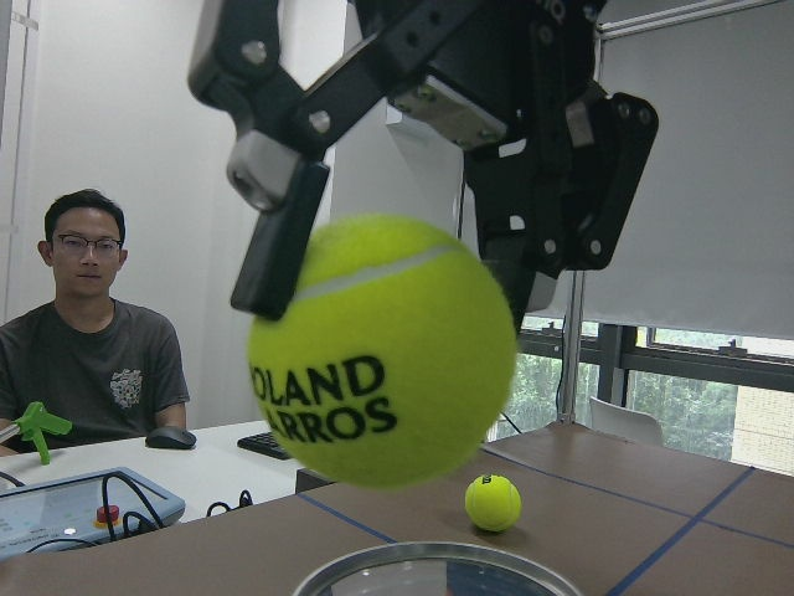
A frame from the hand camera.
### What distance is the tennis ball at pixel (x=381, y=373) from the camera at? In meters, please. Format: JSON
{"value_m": 0.121}

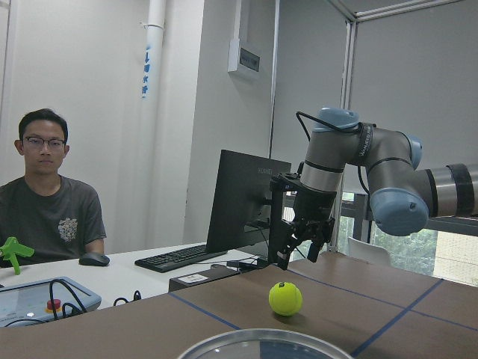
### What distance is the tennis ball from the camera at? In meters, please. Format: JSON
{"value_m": 0.694}

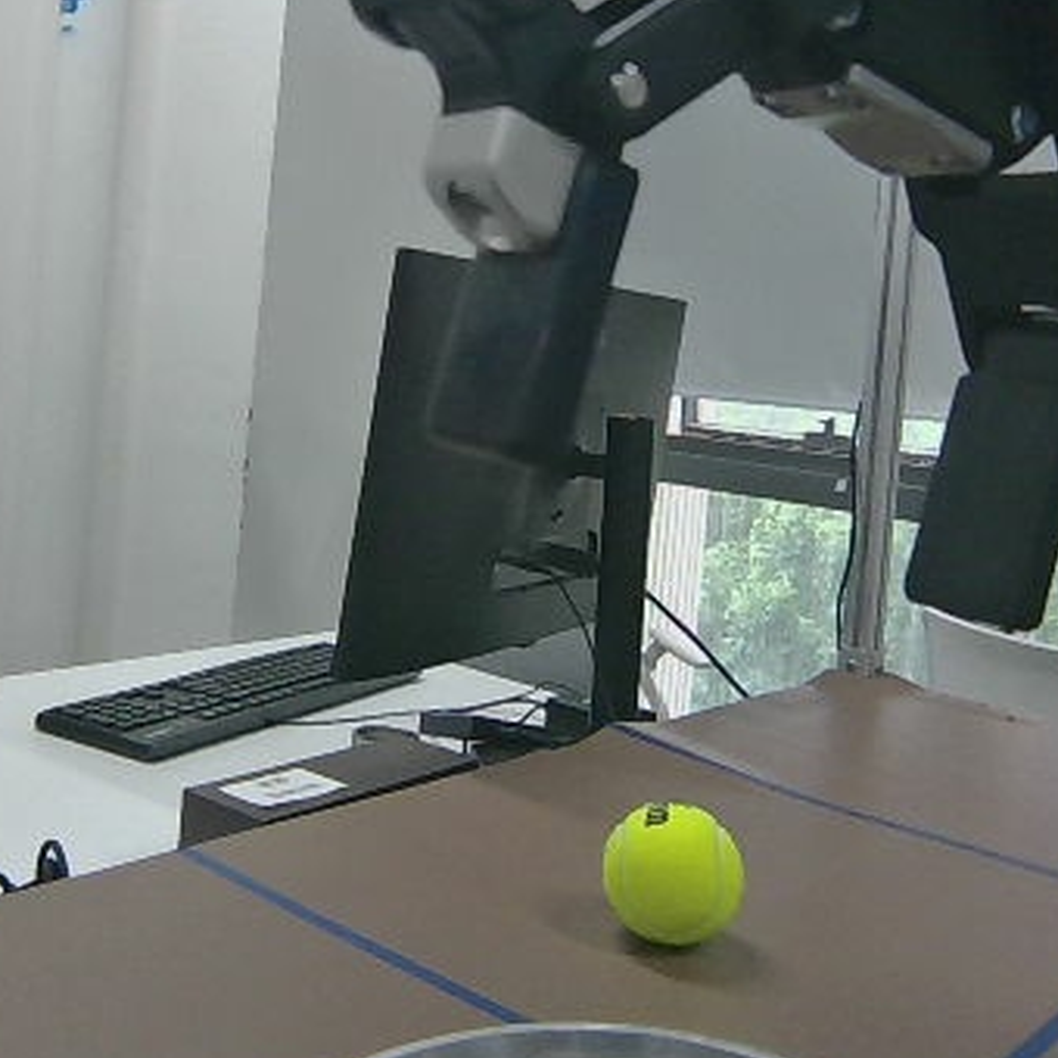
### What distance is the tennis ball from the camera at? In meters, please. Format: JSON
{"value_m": 0.693}

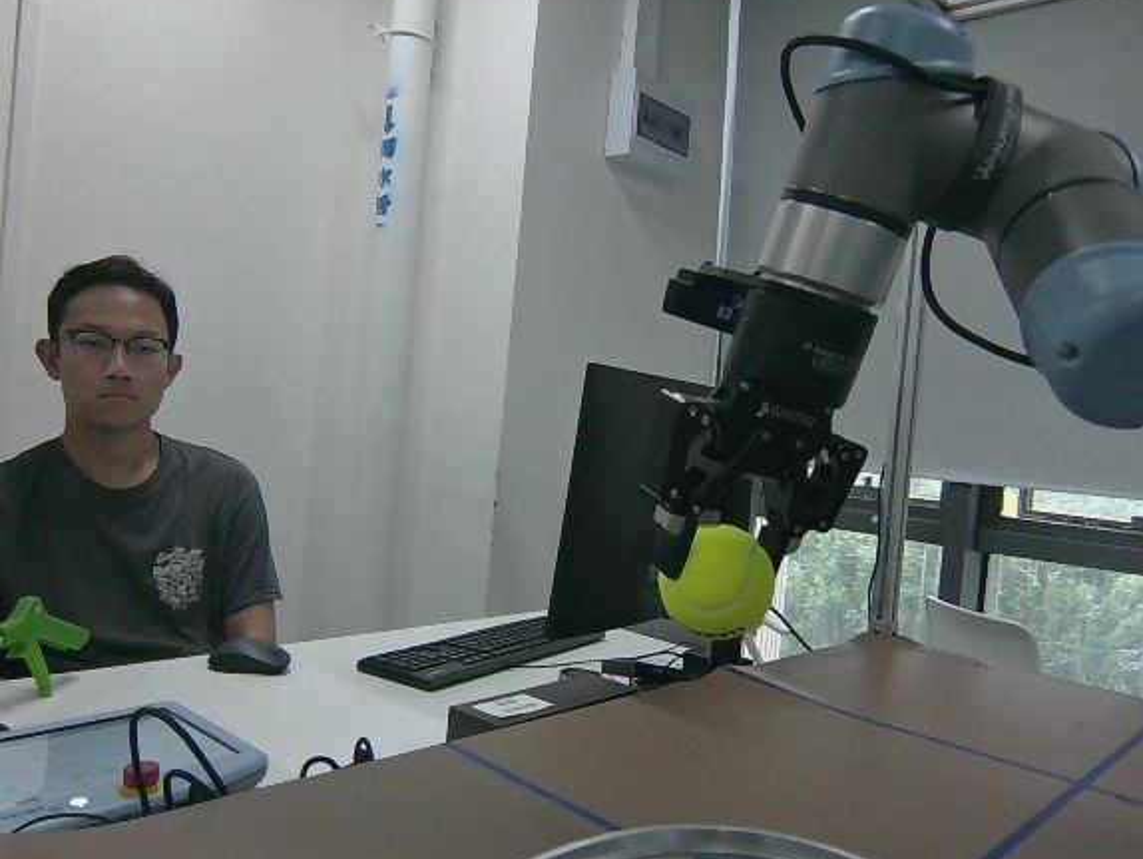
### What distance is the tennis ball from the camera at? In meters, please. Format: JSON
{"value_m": 0.510}

